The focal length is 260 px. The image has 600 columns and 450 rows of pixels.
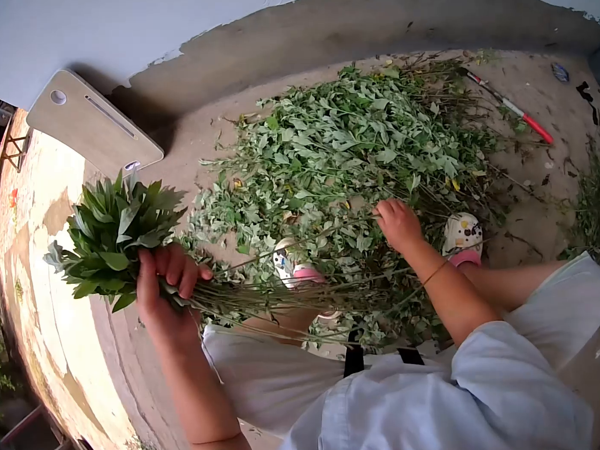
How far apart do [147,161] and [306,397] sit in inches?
38.36

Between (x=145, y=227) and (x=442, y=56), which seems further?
(x=442, y=56)

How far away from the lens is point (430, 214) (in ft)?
2.116

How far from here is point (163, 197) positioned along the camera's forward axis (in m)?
0.233

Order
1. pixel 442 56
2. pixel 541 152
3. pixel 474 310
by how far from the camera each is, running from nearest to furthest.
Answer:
pixel 474 310
pixel 541 152
pixel 442 56

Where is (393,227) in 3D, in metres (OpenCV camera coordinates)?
(0.172, 0.006, 0.465)

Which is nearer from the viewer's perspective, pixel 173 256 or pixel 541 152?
pixel 173 256

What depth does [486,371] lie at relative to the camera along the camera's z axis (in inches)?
6.79

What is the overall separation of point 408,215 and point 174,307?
42.1 cm

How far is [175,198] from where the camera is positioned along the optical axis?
0.797 feet

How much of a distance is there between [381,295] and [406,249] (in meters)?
0.256

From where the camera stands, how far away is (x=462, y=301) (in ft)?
0.995

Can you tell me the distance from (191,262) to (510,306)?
52.5 cm

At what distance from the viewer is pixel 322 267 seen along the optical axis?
671mm

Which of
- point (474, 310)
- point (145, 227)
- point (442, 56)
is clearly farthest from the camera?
point (442, 56)

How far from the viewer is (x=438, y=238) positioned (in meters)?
0.637

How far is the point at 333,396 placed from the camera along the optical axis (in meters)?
0.258

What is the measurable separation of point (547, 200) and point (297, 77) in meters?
0.908

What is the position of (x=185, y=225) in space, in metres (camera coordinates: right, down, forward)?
(-0.401, 0.004, 0.860)

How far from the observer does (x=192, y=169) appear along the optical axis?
0.872m

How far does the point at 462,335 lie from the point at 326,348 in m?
0.510

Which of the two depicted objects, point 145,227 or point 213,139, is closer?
point 145,227

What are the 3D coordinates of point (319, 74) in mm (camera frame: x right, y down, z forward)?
(55, -501, 773)
